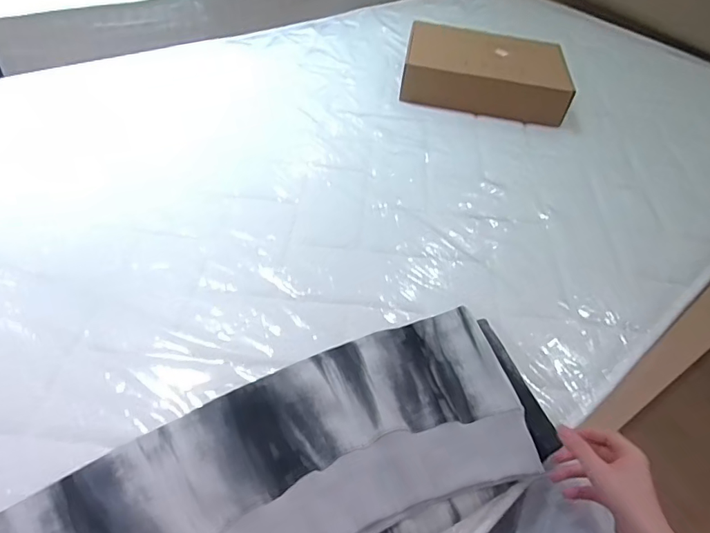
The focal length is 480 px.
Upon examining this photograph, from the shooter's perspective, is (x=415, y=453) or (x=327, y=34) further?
(x=327, y=34)

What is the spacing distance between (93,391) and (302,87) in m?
0.807

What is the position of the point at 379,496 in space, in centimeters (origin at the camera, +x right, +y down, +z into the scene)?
(2.4, 22.1, 46.4)

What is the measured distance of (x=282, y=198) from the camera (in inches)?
31.78

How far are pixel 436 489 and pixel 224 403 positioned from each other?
0.761 ft

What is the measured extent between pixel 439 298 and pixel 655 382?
0.880 m

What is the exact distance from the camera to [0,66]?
132.0cm

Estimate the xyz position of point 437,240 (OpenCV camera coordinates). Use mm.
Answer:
(130, -41, 762)

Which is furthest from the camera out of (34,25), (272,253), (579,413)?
(34,25)

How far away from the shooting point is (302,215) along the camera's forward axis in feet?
2.576

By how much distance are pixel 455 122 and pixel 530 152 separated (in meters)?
0.174

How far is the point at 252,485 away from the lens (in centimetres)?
45.6

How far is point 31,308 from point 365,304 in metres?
0.423

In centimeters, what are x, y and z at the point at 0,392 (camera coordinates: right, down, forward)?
(-38.7, 13.8, 52.8)

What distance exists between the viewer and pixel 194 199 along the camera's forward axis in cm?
77.6

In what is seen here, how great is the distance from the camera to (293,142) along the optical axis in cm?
93.3

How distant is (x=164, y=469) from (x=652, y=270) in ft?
2.523

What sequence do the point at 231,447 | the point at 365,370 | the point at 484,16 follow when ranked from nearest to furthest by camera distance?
the point at 231,447
the point at 365,370
the point at 484,16

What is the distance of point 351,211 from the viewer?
80.5cm

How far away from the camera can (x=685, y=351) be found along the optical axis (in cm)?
126.8

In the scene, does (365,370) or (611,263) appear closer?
(365,370)

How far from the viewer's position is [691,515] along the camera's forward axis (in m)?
1.179

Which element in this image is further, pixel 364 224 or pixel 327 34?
pixel 327 34
